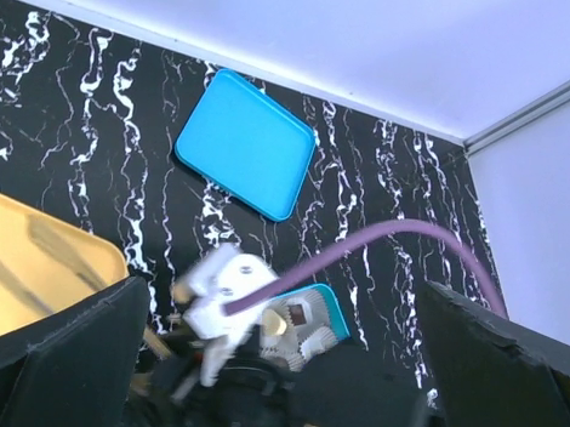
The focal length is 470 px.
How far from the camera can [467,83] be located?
0.869m

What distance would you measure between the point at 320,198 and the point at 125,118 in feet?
0.995

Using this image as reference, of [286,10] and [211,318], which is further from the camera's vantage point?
[286,10]

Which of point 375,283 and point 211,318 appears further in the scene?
point 375,283

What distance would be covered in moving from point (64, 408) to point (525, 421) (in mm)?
87

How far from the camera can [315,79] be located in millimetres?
812

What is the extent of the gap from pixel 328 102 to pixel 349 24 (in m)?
0.148

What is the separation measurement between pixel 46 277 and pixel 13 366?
0.445 m

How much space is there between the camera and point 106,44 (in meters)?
0.619

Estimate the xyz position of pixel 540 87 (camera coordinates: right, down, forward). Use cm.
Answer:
(49.1, -24.1, 90.6)

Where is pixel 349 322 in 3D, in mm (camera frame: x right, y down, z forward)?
(93, 155, 670)

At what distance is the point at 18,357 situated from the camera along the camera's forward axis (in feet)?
0.262

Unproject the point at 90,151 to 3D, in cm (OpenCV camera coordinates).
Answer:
(-22.6, -7.2, 55.2)

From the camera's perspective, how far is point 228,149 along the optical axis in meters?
0.662

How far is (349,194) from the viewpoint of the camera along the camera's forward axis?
30.22 inches

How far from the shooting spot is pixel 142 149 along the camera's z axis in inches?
23.26

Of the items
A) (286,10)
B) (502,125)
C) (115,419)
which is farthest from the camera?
(502,125)

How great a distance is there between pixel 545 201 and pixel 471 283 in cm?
22.8

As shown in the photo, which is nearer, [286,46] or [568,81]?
[286,46]

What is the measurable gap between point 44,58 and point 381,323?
22.46 inches

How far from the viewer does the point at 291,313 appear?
0.592m

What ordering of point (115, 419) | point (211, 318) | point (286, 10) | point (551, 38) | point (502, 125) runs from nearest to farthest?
point (115, 419) < point (211, 318) < point (286, 10) < point (551, 38) < point (502, 125)

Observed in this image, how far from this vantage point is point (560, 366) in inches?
3.05
